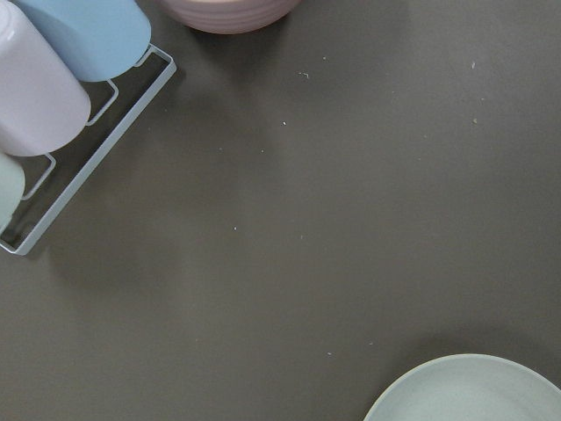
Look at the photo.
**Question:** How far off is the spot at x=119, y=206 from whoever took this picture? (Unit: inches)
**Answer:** Estimated at 14.7 inches.

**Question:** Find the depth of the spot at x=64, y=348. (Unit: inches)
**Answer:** 13.5 inches.

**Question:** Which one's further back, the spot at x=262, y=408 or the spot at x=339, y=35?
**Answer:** It would be the spot at x=339, y=35.

